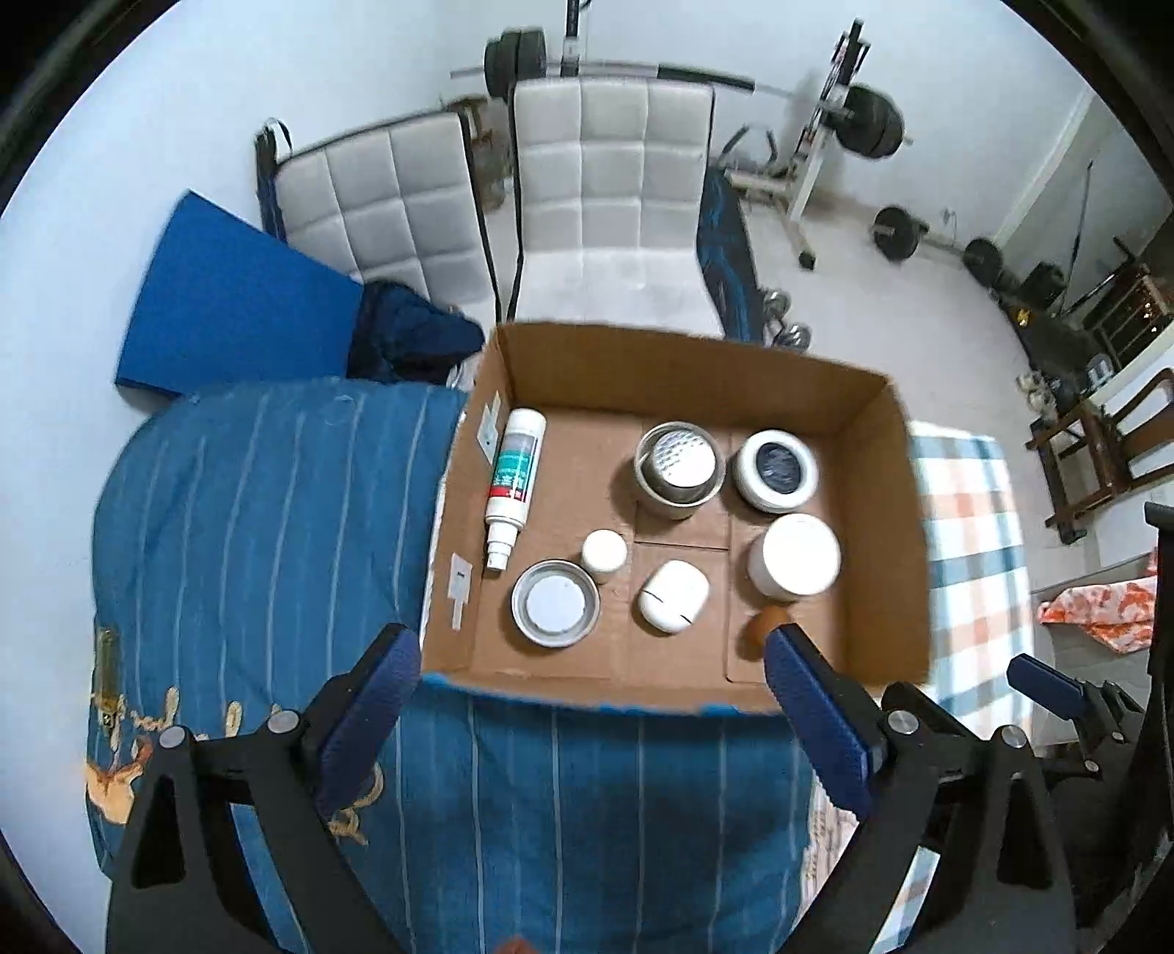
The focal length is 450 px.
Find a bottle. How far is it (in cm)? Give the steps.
Pixel: (511, 488)
Edges: (495, 570), (527, 409)
Span in pixels = √((527 - 495)² + (570 - 409)²) = 164 px
Physical span ≈ 13.5 cm
Depth = focal length · physical span / span in pixels = 450 · 13.5 / 164 = 37.0 cm
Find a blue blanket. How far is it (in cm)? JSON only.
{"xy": [263, 525], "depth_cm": 35.3}
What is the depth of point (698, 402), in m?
0.384
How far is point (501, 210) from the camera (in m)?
1.546
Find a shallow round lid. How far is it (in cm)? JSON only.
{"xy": [800, 548], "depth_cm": 32.9}
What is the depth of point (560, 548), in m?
0.366
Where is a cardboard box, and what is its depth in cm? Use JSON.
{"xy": [601, 385], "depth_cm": 37.6}
